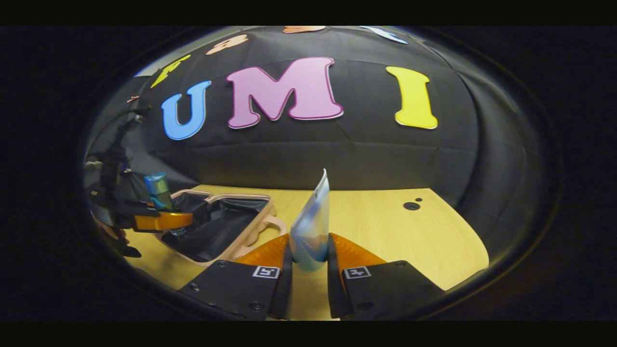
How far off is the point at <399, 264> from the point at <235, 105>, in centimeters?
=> 56.0 centimeters
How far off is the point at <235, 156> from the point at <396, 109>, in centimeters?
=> 59.0 centimeters
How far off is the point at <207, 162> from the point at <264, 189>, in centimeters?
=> 31.3 centimeters
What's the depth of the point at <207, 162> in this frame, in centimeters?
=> 53.0 centimeters
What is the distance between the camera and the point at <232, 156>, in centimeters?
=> 49.6 centimeters
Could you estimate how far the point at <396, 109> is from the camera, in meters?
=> 0.314 meters
